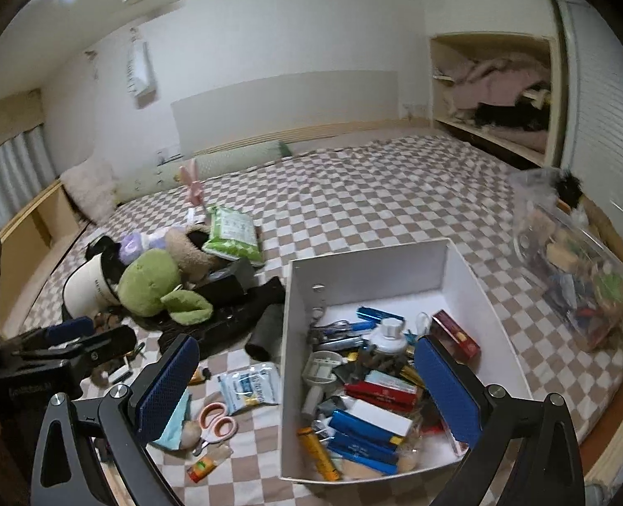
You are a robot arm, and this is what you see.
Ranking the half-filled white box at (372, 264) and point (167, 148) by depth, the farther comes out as point (167, 148).
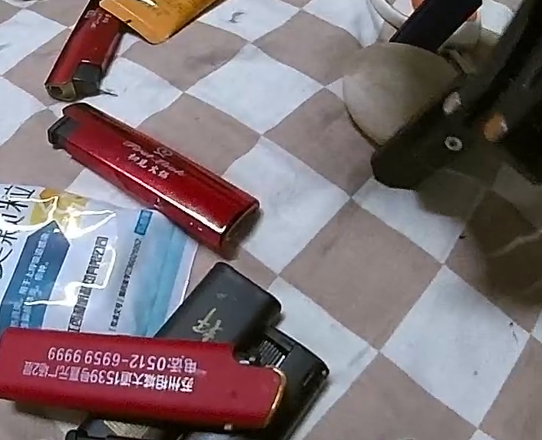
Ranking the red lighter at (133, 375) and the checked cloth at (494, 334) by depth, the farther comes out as the checked cloth.
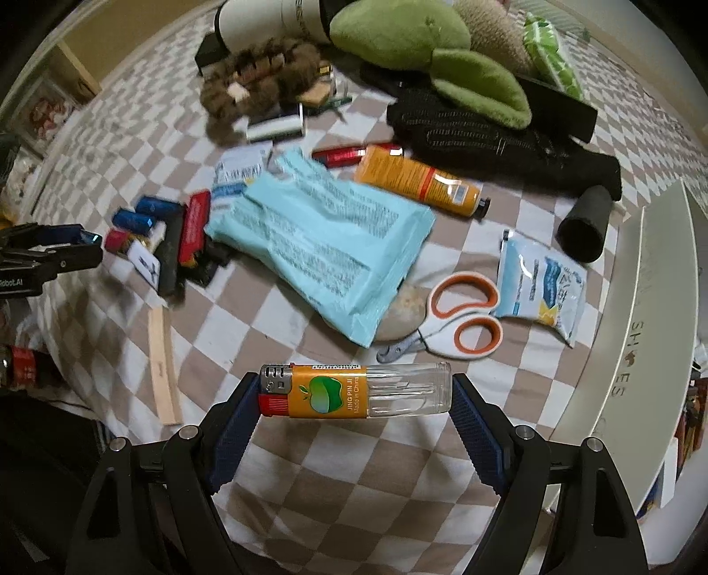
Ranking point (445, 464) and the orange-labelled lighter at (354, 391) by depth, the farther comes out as point (445, 464).
